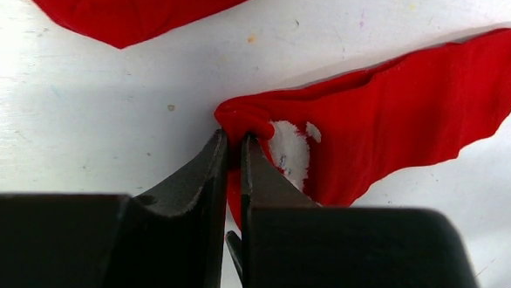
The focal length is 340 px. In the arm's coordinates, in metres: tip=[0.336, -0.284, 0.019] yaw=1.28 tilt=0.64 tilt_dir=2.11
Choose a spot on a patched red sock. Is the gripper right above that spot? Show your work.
Patched red sock: pixel (339, 133)
Where the gripper would land: (227, 129)
Gap right in the image ~ 0.056 m
Gap up in the image ~ -0.009 m
Image right, in the arm's axes = (cos(yaw), sin(yaw)) = (cos(1.28), sin(1.28)) = (0.287, 0.958)
Image up, in the arm's axes = (-sin(yaw), cos(yaw)) = (-0.958, 0.287)
Move = gap right * image right + gap up * image up = 0.056 * (0.287, 0.958) + (-0.009) * (-0.958, 0.287) = (0.025, 0.051) m
Target = tip + move = (0.336, -0.284) + (0.025, 0.051) = (0.361, -0.233) m
Length of the move = sqrt(0.025**2 + 0.051**2) = 0.057 m
Lined up (within 0.02 m)? 0.057 >= 0.02, so no
